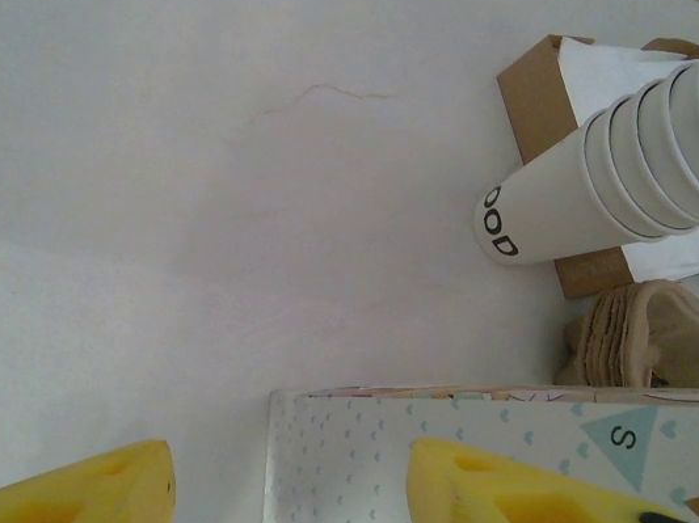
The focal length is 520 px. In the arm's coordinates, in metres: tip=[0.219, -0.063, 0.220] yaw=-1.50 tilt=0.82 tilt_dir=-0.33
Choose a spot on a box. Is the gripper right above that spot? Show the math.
Box: at (534, 91)
Going straight down, the gripper lands at: (145, 443)
Gap right in the picture ≈ 0.288 m
Gap up in the picture ≈ 0.267 m
Picture right, in the arm's axes = (cos(yaw), sin(yaw)) = (cos(-1.50), sin(-1.50)) = (0.071, -0.997)
Picture up, in the arm's axes = (-sin(yaw), cos(yaw)) = (0.997, 0.071)
Move = gap right × picture right + gap up × picture up = 0.288 × (0.071, -0.997) + 0.267 × (0.997, 0.071) = (0.287, -0.268) m
New position = tip + move = (0.219, -0.063) + (0.287, -0.268) = (0.506, -0.331) m
Length of the move = √(0.287² + (-0.268)²) = 0.393 m
Lined up (within 0.02 m)? 0.393 ≥ 0.02, so no
